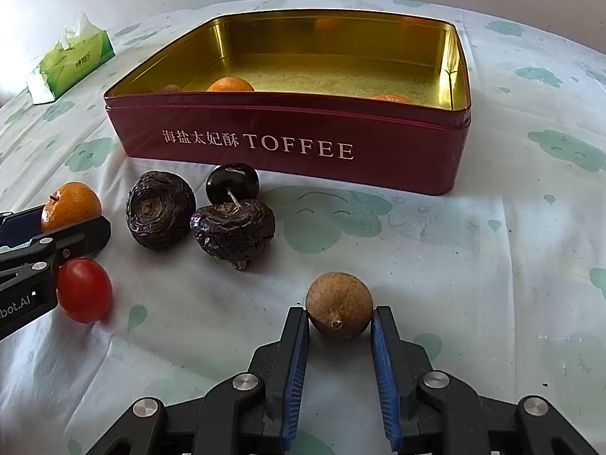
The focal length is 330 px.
Query: In top-left-origin pixel coordinates, would checking whether the y of the red tomato at (84, 292) exceeds the y of the mandarin at (71, 201) return true?
Result: yes
Query: In the camera image, the red tomato at (84, 292) is absent from which side of the small brown round fruit at (338, 305): right or left?
Result: right
Query: In image pixels, stepping by dx = x of the small brown round fruit at (338, 305) minus x of the red tomato at (84, 292) moves you which way, left or right?
Result: right
Query: A puck slides from the mandarin at (71, 201) horizontally toward the left border of the image. Will it go over the image's central vertical line?
Result: no
